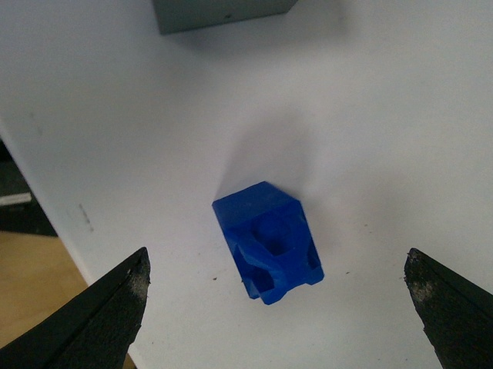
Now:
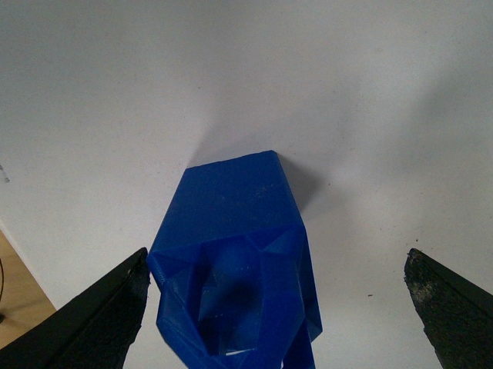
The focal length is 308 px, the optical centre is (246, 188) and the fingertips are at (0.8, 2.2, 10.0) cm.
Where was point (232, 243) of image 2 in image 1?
[266, 216]
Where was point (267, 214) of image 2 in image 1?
[279, 203]
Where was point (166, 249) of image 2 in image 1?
[233, 225]
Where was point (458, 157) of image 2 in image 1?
[377, 168]
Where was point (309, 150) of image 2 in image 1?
[286, 177]
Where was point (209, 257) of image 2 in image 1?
[256, 227]
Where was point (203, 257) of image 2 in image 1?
[254, 227]
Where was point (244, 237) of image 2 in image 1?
[272, 211]
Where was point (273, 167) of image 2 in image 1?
[269, 186]
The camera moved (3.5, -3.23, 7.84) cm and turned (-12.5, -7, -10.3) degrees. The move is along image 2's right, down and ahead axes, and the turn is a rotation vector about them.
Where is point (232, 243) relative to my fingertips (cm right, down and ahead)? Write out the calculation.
Same point in image 1: (266, 216)
Lens distortion: small
Corrected for the turn = (266, 216) rotated by (12.5, 7, 10.3) degrees = (305, 155)
Disparity in y = 155 - 243 = -88 px
Pixels from centre = 155 - 188 = -33 px
Depth = (focal length * move down - pixels from centre * move ahead) / disparity = (308 * (-3.23) - (-33) * 7.84) / (-88) = (-994.84 - (-258.72)) / (-88) = -736.12 / (-88) = 8.4 cm
Right of the camera = (x - centre x) * depth / focal length = (232 - 246) * 8.4 / 308 = -0.4 cm
Down from the camera = (y - centre y) * depth / focal length = (243 - 188) * 8.4 / 308 = 1.5 cm
Offset = (right, down, depth) - fingertips = (-0.4, 1.5, 8.4) - (0.8, 2.2, 10.0) = (-1.2, -0.7, -1.6) cm
Between the fingers? maybe
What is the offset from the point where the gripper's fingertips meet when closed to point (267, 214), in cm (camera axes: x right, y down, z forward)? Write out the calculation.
Same point in image 1: (279, 203)
Lens distortion: small
Corrected for the turn = (279, 203) rotated by (12.5, 7, 10.3) degrees = (321, 145)
Disparity in y = 145 - 214 = -69 px
Pixels from centre = 145 - 188 = -43 px
Depth = (focal length * move down - pixels from centre * move ahead) / disparity = (308 * (-3.23) - (-43) * 7.84) / (-69) = (-994.84 - (-337.12)) / (-69) = -657.72 / (-69) = 9.5 cm
Right of the camera = (x - centre x) * depth / focal length = (267 - 246) * 9.5 / 308 = 0.6 cm
Down from the camera = (y - centre y) * depth / focal length = (214 - 188) * 9.5 / 308 = 0.8 cm
Offset = (right, down, depth) - fingertips = (0.6, 0.8, 9.5) - (0.8, 2.2, 10.0) = (-0.2, -1.4, -0.5) cm
Between the fingers? maybe
